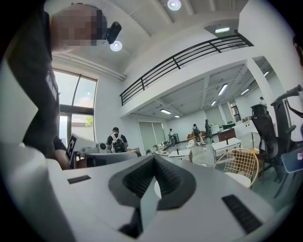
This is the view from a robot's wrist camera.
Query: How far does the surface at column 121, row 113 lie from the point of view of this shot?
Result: 3.28m.
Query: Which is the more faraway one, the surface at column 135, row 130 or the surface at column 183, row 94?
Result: The surface at column 135, row 130.
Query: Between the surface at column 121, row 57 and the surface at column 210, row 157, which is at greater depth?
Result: The surface at column 121, row 57.
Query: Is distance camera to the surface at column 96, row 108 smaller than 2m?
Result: No.
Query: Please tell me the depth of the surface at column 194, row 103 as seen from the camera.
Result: 4.51m.
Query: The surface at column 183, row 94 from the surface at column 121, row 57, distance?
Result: 3.96m.
